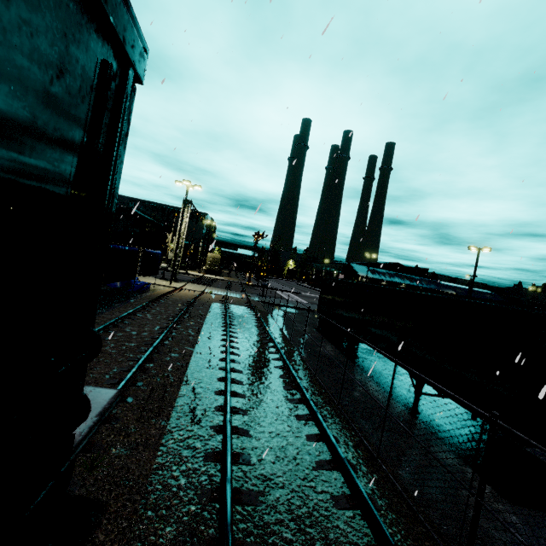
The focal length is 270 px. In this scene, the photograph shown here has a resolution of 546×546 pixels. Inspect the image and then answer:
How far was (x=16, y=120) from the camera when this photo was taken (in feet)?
3.96

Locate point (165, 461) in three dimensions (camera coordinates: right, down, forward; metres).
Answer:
(-1.77, 3.11, 4.49)

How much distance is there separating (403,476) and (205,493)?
13.9 feet

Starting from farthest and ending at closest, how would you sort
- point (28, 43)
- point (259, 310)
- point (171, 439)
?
point (259, 310)
point (171, 439)
point (28, 43)

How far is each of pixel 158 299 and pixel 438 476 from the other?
1600 centimetres

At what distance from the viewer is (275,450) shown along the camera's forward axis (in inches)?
202

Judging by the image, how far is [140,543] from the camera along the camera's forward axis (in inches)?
126

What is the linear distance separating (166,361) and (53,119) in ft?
26.2

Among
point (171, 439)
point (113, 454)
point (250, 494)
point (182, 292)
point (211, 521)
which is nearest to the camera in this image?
point (211, 521)

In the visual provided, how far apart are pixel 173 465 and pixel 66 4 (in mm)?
5451

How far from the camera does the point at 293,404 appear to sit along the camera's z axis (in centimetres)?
702

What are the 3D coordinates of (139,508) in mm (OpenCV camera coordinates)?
(-1780, 3144, 3639)

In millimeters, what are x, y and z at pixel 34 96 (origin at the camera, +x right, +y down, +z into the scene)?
(-1118, -826, 1280)

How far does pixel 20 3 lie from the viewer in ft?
3.70

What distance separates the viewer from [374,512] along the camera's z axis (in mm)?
3865

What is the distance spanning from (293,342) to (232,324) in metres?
3.32

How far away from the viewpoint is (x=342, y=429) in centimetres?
636

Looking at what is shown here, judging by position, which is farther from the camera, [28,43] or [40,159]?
[40,159]

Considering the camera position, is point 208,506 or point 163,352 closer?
point 208,506

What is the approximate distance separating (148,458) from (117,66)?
5.28 metres

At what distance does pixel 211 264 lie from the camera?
52688 mm

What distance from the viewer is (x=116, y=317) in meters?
11.0

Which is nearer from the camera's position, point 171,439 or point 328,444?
point 171,439
